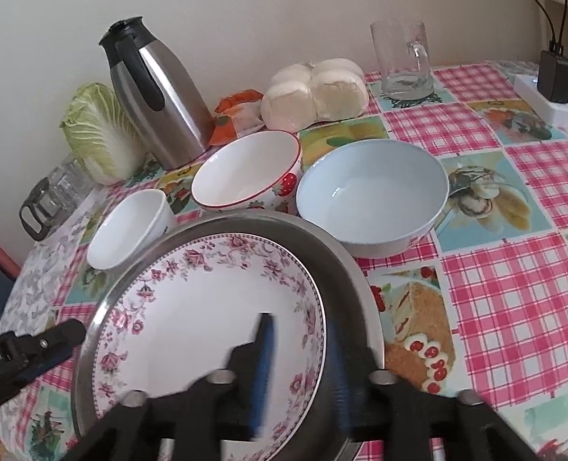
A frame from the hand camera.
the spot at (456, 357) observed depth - 15.2 centimetres.
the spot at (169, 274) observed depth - 22.7 centimetres.
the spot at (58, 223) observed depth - 54.4 centimetres.
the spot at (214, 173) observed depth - 29.6 centimetres.
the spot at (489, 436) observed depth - 4.4 centimetres.
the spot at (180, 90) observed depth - 40.3 centimetres.
